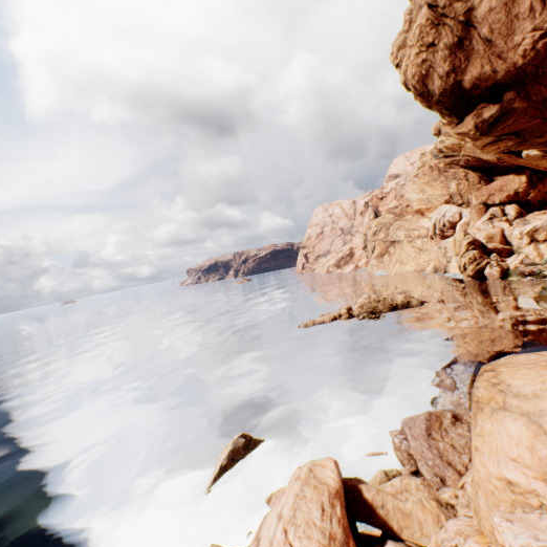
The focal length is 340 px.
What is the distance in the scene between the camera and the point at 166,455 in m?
21.6

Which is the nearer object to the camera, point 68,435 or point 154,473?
point 154,473

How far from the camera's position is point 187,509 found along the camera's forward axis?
647 inches

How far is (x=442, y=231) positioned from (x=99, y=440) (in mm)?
71075

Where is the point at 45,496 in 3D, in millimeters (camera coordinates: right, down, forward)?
(-12399, 12132, 20327)

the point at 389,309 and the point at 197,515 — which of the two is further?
the point at 389,309

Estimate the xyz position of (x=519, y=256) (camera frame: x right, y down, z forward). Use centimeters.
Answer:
(3859, -277, 4976)

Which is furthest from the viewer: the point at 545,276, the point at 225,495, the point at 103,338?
the point at 103,338

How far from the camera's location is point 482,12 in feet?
73.7

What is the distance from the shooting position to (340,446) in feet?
59.7

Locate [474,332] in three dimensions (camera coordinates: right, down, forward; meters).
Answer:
(18.53, 5.38, 30.01)

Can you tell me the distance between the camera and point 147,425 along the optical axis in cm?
2631

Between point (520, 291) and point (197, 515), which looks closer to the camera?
point (197, 515)

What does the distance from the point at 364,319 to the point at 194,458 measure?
28078mm

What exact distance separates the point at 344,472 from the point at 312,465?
33.2ft

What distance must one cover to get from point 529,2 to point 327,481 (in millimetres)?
30063

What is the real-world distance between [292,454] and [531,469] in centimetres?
1569

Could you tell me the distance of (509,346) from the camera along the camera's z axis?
83.4 feet

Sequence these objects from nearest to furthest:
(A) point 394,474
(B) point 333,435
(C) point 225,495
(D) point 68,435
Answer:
1. (A) point 394,474
2. (C) point 225,495
3. (B) point 333,435
4. (D) point 68,435

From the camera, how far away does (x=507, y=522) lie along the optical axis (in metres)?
4.36

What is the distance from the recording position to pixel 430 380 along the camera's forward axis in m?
23.0

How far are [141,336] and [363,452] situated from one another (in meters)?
56.2

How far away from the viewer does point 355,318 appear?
44.8 meters
